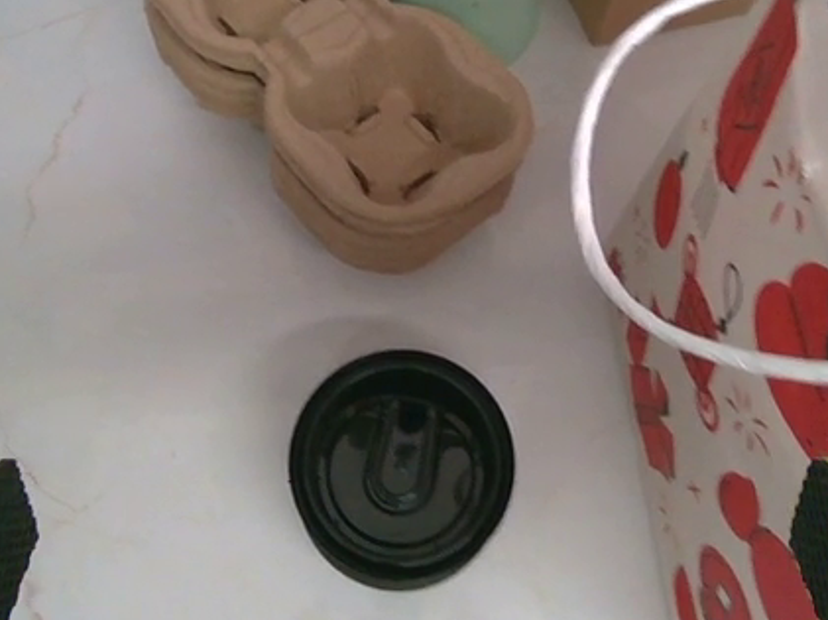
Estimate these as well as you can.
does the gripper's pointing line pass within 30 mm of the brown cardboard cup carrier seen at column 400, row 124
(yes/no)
No
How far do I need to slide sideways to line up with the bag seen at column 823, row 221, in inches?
4 in to the right
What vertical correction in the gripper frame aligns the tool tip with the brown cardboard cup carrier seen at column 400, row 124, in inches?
2 in down
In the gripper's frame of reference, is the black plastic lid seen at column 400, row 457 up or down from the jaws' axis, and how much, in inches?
6 in down
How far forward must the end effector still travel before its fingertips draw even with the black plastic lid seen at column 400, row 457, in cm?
About 18 cm
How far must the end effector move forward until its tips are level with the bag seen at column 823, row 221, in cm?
About 9 cm
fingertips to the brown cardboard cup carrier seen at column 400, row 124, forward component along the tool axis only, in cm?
About 29 cm
